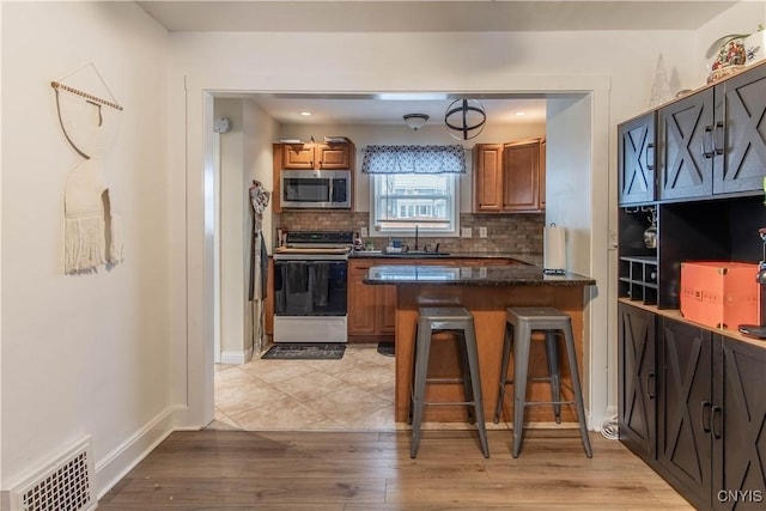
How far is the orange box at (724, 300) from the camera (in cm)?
176.6
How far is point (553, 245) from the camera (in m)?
2.807
